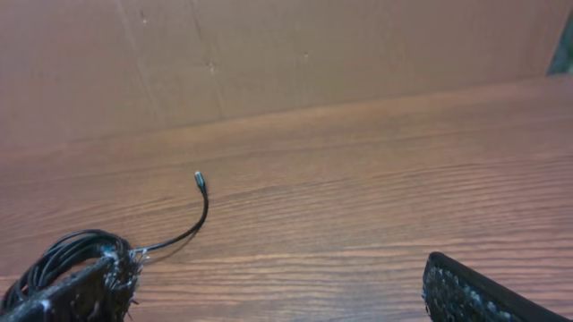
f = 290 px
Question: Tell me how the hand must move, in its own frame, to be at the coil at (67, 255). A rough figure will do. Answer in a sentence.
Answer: Shift 0.26 metres left, 0.17 metres down and 0.19 metres forward.

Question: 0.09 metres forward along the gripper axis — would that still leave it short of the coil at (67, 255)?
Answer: Yep

